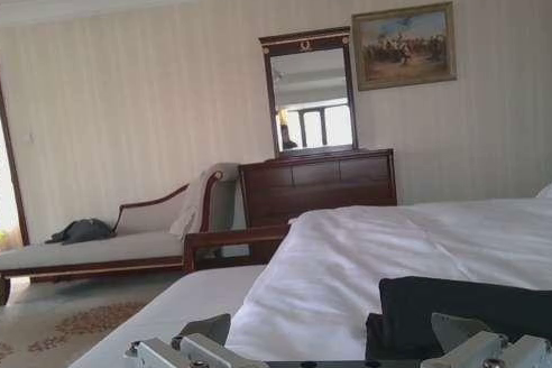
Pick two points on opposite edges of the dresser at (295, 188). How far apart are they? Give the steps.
Physical span ≈ 114.3 cm
Opposite edges: (243, 195), (393, 177)
Apparent span = √((393 − 243)² + (195 − 177)²) = 151 px
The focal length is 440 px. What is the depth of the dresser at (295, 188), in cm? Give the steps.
Depth = focal length × physical span / apparent span = 440 × 114.3 / 151 = 333.1 cm
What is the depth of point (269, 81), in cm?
366.5
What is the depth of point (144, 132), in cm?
384.6
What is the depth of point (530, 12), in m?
3.53
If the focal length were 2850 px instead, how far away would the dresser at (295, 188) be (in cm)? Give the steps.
Depth = focal length × physical span / apparent span = 2850 × 114.3 / 151 = 2157.3 cm
